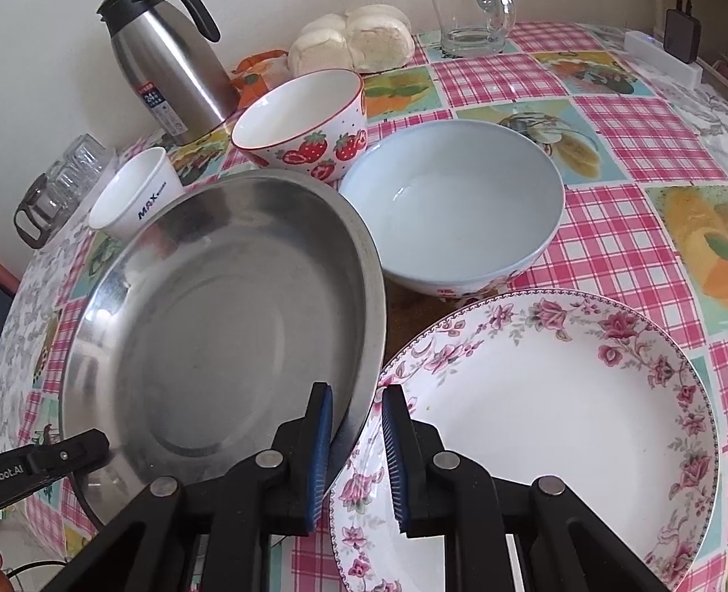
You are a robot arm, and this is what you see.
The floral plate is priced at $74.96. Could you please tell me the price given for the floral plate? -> The floral plate is priced at $74.96.
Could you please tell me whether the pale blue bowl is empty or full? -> The pale blue bowl is empty.
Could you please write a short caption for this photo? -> A dark gripper reaches towards a shallow steel basin and a floral plate.
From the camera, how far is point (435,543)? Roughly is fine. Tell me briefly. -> Its depth is about 13 cm.
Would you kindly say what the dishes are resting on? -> On a colourful patterned tablecloth
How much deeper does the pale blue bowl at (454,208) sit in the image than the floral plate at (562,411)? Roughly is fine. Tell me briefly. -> 5 cm, approximately.
